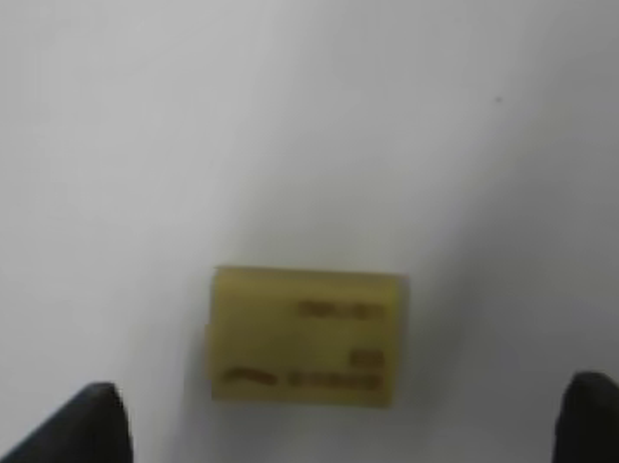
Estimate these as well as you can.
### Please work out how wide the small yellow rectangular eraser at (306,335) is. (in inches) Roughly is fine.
1 in

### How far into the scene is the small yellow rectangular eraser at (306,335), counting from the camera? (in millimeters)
141 mm

